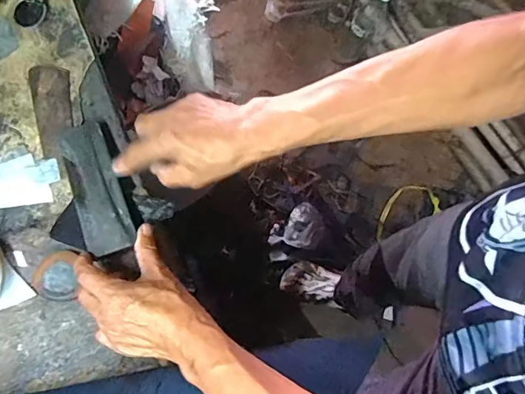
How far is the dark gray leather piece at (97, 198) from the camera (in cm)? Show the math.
Edge pixels: (81, 124), (113, 253)
Real size ≈ 14.2 cm
Size in the image = √((113 − 81)² + (253 − 124)²) = 133 px
Focal length ≈ 460 px
Depth = focal length × real size / size in the image = 460 × 14.2 / 133 = 49.1 cm
